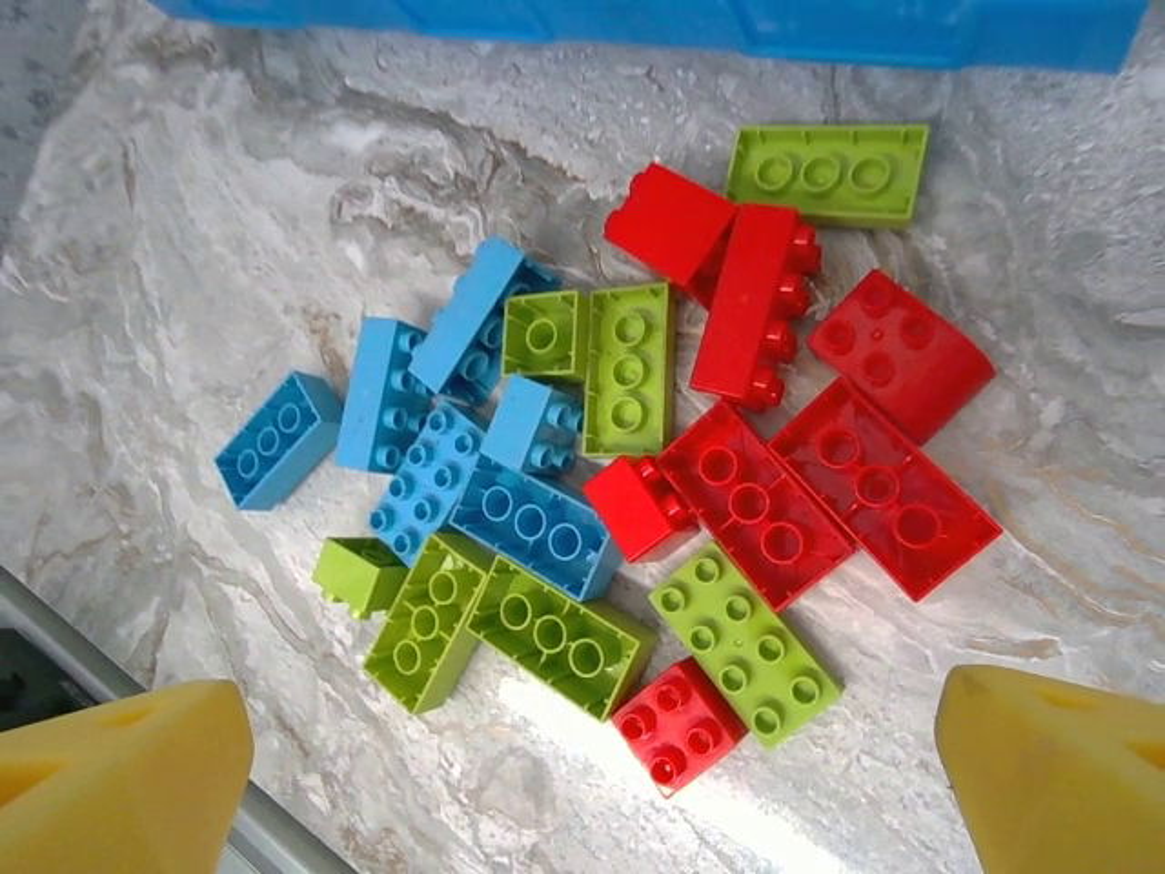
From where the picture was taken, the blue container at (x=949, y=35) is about 206 mm away.
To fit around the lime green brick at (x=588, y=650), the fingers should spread 29 mm.
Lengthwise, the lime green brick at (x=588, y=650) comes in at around 66 mm.
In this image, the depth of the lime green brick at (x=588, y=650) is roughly 253 mm.
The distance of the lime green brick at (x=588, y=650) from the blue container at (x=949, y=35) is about 225 mm.
